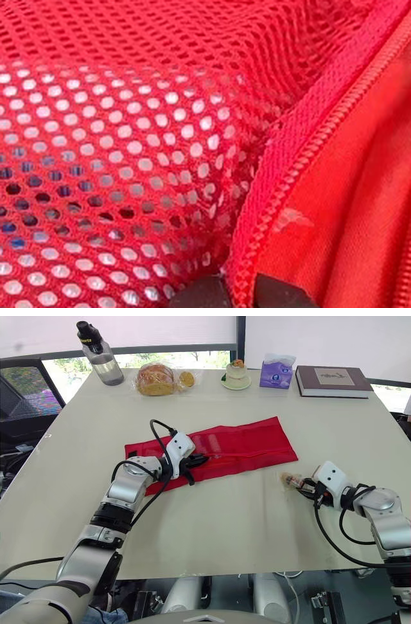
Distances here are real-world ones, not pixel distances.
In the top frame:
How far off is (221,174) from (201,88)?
19 millimetres

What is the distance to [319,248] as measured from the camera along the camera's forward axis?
0.363ft

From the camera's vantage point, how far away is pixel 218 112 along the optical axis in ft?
0.365

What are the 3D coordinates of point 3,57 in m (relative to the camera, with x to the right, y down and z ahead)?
(-0.042, -0.020, 0.124)

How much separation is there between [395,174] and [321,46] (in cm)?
3.4

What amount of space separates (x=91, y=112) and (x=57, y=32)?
0.031 meters

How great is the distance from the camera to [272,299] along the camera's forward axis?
0.080 metres

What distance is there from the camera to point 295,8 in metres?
0.140

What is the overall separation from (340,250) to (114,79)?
54 millimetres

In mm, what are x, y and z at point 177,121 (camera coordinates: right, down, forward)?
(-5, -5, 109)

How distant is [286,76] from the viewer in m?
0.126

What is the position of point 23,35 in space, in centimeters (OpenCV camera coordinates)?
(-4.0, -2.6, 13.2)

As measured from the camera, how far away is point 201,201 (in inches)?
4.04

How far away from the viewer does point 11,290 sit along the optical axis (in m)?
0.090

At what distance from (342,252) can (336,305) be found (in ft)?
0.034

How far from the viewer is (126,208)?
0.330 ft

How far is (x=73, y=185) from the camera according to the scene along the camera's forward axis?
103mm
